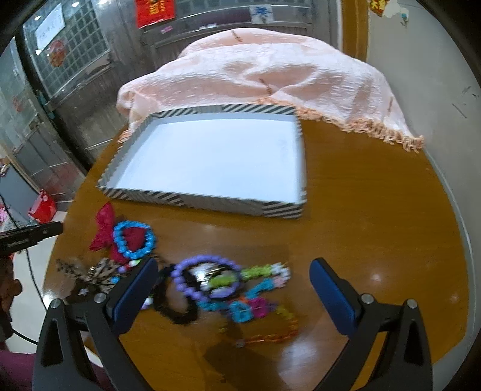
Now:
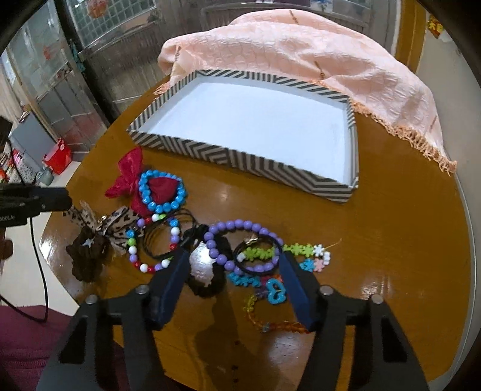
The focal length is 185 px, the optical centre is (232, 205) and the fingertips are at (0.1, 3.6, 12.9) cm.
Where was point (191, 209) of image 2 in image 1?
[160, 251]
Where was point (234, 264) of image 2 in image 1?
[202, 293]
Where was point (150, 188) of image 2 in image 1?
[125, 238]
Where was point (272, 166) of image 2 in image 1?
[220, 201]
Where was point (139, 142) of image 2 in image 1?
[109, 195]
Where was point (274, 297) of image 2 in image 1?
[239, 316]
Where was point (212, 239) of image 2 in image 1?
[181, 275]
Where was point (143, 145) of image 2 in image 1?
[114, 197]
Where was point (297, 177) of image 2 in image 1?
[245, 206]
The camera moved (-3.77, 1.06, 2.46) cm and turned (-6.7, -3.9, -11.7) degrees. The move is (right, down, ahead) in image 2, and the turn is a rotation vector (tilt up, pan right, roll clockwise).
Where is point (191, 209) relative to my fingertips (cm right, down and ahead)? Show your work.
In image 1: (160, 251)
Lens distortion: too large to triangulate
Depth ≈ 20.7 cm
Right of the camera = (x - centre x) × depth / focal length = (191 - 232) × 20.7 / 185 = -4.6 cm
Down from the camera = (y - centre y) × depth / focal length = (209 - 205) × 20.7 / 185 = 0.4 cm
From the fingertips = (right, down, depth) - fingertips = (-4.6, 0.4, 20.7) - (0.1, 3.6, 12.9) = (-4.7, -3.2, 7.8) cm
Is that point where the fingertips would close? no
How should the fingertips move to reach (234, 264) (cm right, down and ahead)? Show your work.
In image 1: (202, 293)
Lens distortion: too large to triangulate
Depth ≈ 15.7 cm
Right of the camera ≈ 0.2 cm
Down from the camera ≈ 5.2 cm
From the fingertips = (right, down, depth) - fingertips = (0.2, 5.2, 15.7) - (0.1, 3.6, 12.9) = (0.1, 1.6, 2.8) cm
Is that point where the fingertips would close? no
